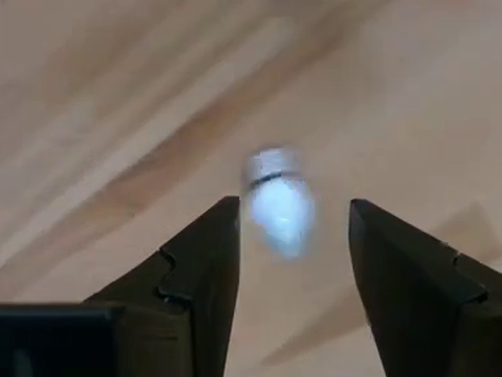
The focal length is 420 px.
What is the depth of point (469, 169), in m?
0.158
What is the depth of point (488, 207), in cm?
16.5
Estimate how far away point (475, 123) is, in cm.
15.2
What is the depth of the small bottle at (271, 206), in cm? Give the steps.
Real span ~ 1.9 cm
Endpoints: (250, 215), (309, 191)
Span in the image = sqrt((309 - 250)**2 + (215 - 191)**2) = 64 px
Depth = focal length * real span / span in the image = 420 * 1.9 / 64 = 12.5 cm
